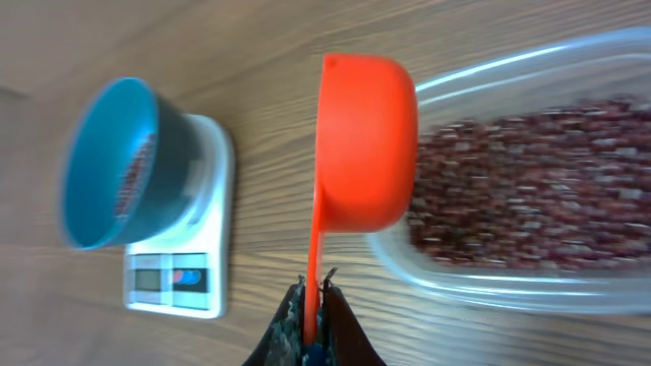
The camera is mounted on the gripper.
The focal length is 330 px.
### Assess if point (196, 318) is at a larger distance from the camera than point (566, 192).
Yes

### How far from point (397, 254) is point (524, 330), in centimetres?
Roughly 9.7 cm

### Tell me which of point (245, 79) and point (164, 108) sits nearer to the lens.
Point (164, 108)

